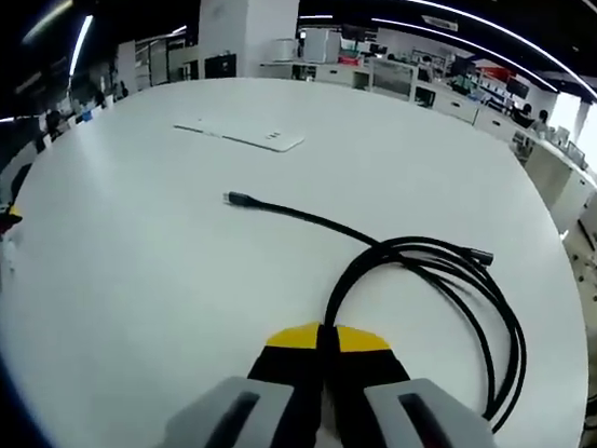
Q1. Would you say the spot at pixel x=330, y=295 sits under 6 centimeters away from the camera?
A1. no

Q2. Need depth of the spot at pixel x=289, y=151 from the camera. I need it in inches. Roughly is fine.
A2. 12 inches

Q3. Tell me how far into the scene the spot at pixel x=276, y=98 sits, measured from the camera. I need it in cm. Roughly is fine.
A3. 54 centimeters

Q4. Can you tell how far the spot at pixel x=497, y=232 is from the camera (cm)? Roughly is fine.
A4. 18 centimeters

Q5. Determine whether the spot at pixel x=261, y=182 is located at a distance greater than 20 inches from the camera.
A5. no

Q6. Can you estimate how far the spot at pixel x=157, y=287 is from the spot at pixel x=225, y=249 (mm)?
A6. 64 millimeters

